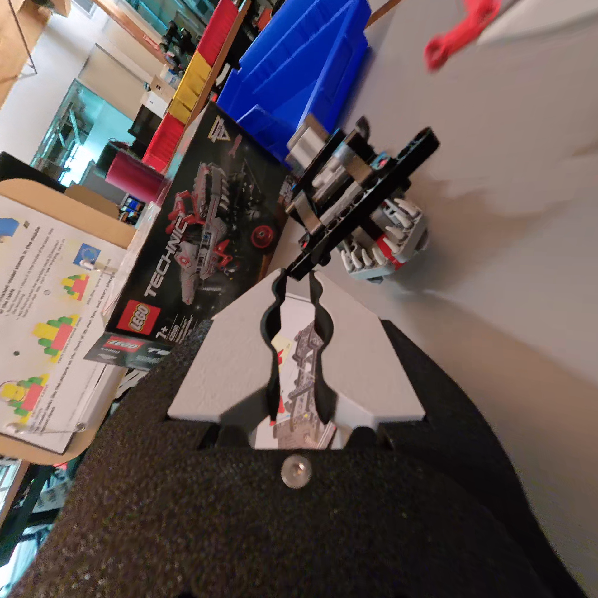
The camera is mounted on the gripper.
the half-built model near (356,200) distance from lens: 12.4 centimeters
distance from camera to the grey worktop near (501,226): 15.7 centimeters
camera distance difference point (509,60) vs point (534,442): 7.6 centimeters
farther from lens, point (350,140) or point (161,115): point (161,115)
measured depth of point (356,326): 9.3 centimeters
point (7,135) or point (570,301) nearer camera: point (570,301)
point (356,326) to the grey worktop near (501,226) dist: 13.5 centimeters
